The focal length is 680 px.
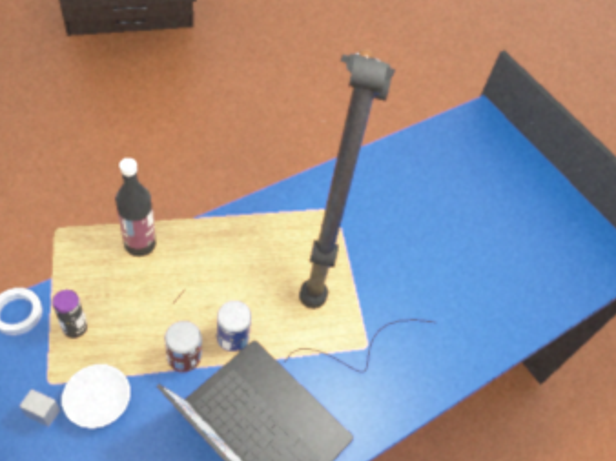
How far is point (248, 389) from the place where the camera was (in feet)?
4.802

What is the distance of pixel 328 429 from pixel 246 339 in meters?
0.259

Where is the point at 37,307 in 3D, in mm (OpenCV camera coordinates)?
(-590, 166, 1499)

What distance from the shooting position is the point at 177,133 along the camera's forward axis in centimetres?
289.0

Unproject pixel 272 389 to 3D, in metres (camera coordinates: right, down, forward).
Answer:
(-0.077, 0.340, 1.470)

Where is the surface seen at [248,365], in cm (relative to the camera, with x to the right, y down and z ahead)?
(-13.0, 29.3, 149.3)

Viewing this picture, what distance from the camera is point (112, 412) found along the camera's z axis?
1.407 meters

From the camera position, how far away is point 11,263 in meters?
2.464

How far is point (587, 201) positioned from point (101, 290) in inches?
51.75

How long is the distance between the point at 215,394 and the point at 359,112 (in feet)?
2.218

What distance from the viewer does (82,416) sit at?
1395 mm

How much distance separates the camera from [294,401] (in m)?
1.460

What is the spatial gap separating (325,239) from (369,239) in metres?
0.350

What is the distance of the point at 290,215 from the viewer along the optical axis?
174.2 cm

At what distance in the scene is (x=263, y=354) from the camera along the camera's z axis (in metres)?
1.511

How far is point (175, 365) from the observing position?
1.447m
